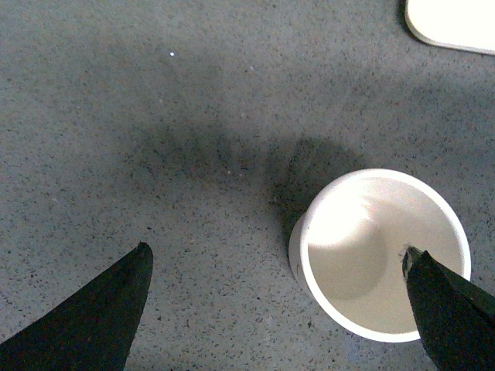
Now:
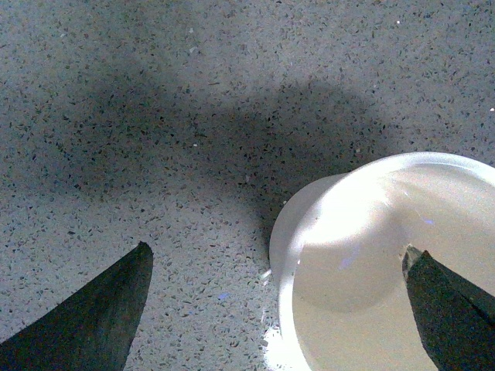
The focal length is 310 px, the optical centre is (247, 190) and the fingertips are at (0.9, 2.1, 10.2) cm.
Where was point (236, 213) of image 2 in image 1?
[266, 222]
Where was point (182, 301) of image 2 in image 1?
[223, 283]
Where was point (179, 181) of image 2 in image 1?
[228, 197]
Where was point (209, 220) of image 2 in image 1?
[246, 226]
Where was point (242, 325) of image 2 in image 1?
[266, 305]
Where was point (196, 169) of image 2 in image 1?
[240, 191]
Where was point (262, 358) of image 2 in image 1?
[279, 333]
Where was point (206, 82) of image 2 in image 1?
[250, 135]
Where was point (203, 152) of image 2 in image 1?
[246, 180]
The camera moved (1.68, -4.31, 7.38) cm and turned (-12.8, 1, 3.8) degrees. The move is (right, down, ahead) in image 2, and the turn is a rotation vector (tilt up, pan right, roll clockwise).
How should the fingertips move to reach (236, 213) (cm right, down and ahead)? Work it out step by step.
Match in image 1: (266, 222)
Lens distortion: small
Corrected for the turn = (266, 222) rotated by (12.8, -1, -3.8) degrees = (260, 151)
Parallax in y = 151 − 213 = -62 px
Pixels from centre = 151 − 190 = -39 px
Depth = (focal length × move down − pixels from centre × move ahead) ÷ parallax = (310 × (-4.31) − (-39) × 7.38) ÷ (-62) = (-1336.1 − (-287.82)) ÷ (-62) = -1048.28 ÷ (-62) = 16.9 cm
Right of the camera = (x − centre x) × depth ÷ focal length = (236 − 247) × 16.9 ÷ 310 = -0.6 cm
Down from the camera = (y − centre y) × depth ÷ focal length = (213 − 190) × 16.9 ÷ 310 = 1.3 cm
From the fingertips = (right, down, depth) − fingertips = (-0.6, 1.3, 16.9) − (0.9, 2.1, 10.2) = (-1.5, -0.8, 6.7) cm
Between the fingers? no
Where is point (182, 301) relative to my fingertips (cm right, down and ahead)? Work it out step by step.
Match in image 1: (223, 283)
Lens distortion: small
Corrected for the turn = (223, 283) rotated by (12.8, -1, -3.8) degrees = (222, 213)
Parallax in y = 213 − 301 = -88 px
Pixels from centre = 213 − 190 = 23 px
Depth = (focal length × move down − pixels from centre × move ahead) ÷ parallax = (310 × (-4.31) − 23 × 7.38) ÷ (-88) = (-1336.1 − 169.74) ÷ (-88) = -1505.84 ÷ (-88) = 17.1 cm
Right of the camera = (x − centre x) × depth ÷ focal length = (182 − 247) × 17.1 ÷ 310 = -3.6 cm
Down from the camera = (y − centre y) × depth ÷ focal length = (301 − 190) × 17.1 ÷ 310 = 6.1 cm
From the fingertips = (right, down, depth) − fingertips = (-3.6, 6.1, 17.1) − (0.9, 2.1, 10.2) = (-4.5, 4.0, 6.9) cm
Between the fingers? no
